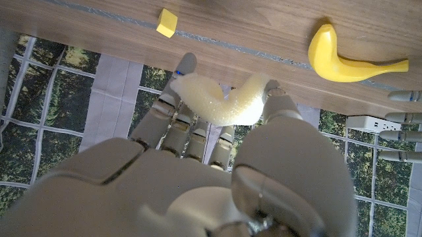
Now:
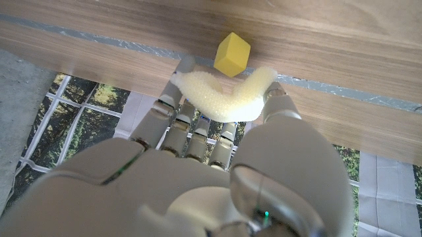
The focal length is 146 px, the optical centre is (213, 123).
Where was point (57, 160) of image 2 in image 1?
[40, 117]
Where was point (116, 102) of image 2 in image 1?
[88, 64]
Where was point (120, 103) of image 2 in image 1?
[93, 65]
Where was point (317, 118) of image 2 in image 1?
[244, 71]
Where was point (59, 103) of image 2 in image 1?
[29, 65]
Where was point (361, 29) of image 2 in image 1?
[223, 11]
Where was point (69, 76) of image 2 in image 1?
[34, 38]
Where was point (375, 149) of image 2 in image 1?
[292, 96]
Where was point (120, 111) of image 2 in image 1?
[94, 72]
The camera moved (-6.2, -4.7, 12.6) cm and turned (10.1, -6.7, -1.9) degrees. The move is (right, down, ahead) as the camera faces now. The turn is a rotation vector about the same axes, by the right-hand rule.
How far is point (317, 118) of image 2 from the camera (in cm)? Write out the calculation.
Match in image 1: (244, 71)
Lens distortion: small
With the camera's turn undone = (244, 71) rotated by (-10.1, 6.7, 1.9) degrees = (262, 99)
Disparity in x = 262 − 317 = -55 px
Pixels from centre = 262 − 213 = 49 px
Depth = (focal length × move right − pixels from centre × move ahead) ÷ disparity = (146 × (-6.2) − 49 × 12.6) ÷ (-55) = (-905.2 − 617.4) ÷ (-55) = -1522.6 ÷ (-55) = 27.7 cm
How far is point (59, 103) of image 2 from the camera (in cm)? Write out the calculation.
Match in image 1: (29, 65)
Lens distortion: small
With the camera's turn undone = (29, 65) rotated by (-10.1, 6.7, 1.9) degrees = (76, 93)
Disparity in x = 76 − 59 = 17 px
Pixels from centre = 76 − 213 = -137 px
Depth = (focal length × move right − pixels from centre × move ahead) ÷ disparity = (146 × (-6.2) − (-137) × 12.6) ÷ 17 = (-905.2 − (-1726.2)) ÷ 17 = 821 ÷ 17 = 48.3 cm
